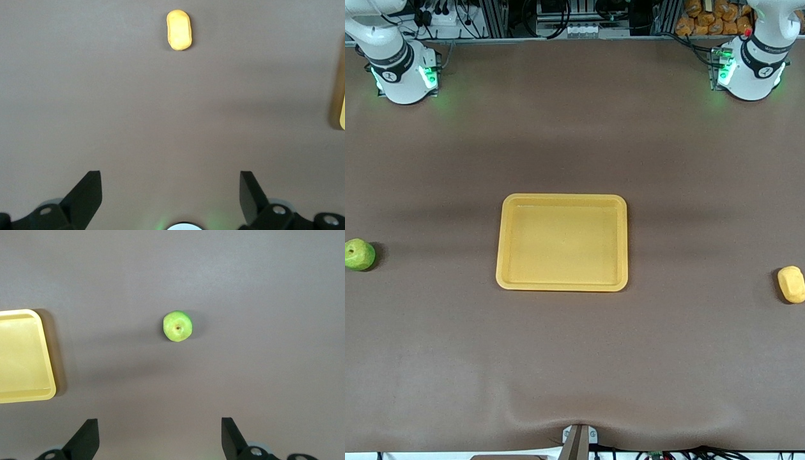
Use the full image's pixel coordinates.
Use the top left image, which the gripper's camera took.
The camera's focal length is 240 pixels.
The potato located at column 178, row 30 has a width of 5.6 centimeters.
The estimated depth of the potato located at column 178, row 30 from the camera is 52.4 centimeters.
